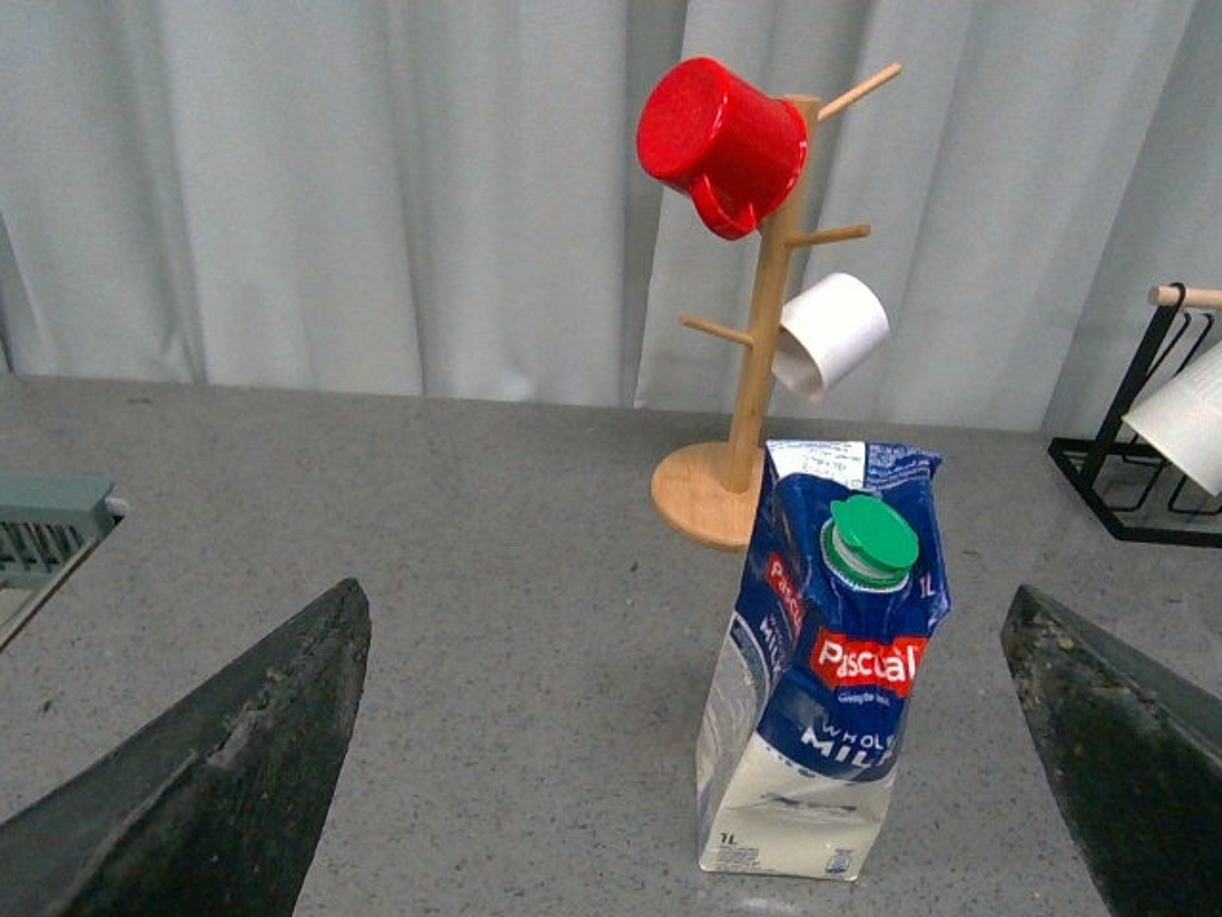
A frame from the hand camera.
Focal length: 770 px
- Pick right or left: where is the cup relative to the black rack at column 1165, row 520 in the photo?
a: left
b: right
- a
- Is the width of the cup under 60 mm?
a: No
b: Yes
- a
- The black rack at column 1165, row 520 doesn't move. Which direction in the frame, up or down, does the cup have to travel to reach it?
a: down
b: up
- a
- Which way does the black rack at column 1165, row 520 need to move relative to the camera to reach the cup, farther or closer?
a: farther
b: closer
- b
